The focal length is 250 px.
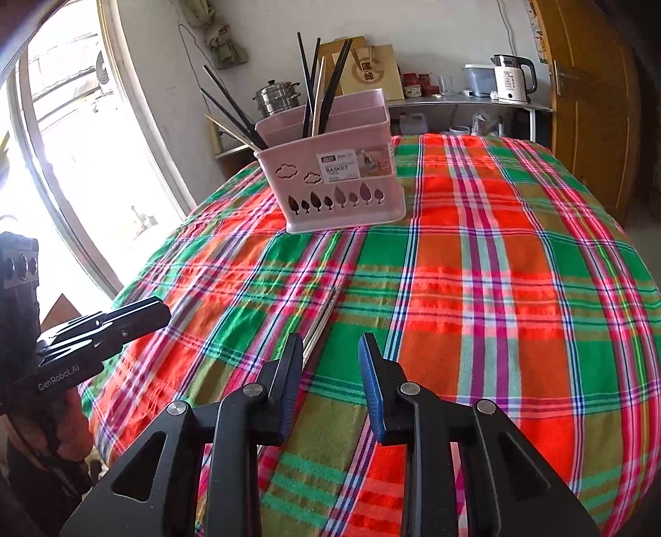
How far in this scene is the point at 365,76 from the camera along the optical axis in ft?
3.155

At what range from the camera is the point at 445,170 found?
327mm

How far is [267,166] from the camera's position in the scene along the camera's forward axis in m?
0.249

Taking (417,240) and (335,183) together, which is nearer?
(417,240)

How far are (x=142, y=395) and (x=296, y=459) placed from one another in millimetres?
172

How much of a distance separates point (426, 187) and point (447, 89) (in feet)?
4.102

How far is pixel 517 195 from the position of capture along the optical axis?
0.239 metres

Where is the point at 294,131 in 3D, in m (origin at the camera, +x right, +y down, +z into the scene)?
(-0.039, -0.167, 0.255)

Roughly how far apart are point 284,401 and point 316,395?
0.086 m

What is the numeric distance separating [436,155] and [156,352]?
49.8 cm

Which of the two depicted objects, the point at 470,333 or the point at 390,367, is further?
the point at 470,333

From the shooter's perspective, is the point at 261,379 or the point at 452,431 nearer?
the point at 452,431

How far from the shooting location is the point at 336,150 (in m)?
0.223

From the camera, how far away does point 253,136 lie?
24.6 cm

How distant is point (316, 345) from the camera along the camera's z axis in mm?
181

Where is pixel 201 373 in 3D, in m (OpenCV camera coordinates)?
(-0.109, 0.082, 0.188)

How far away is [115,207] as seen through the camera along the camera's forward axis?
8.110ft

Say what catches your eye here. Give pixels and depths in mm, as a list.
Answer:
- pink basket [342,181]: 248 mm
- plaid tablecloth [495,289]: 166 mm
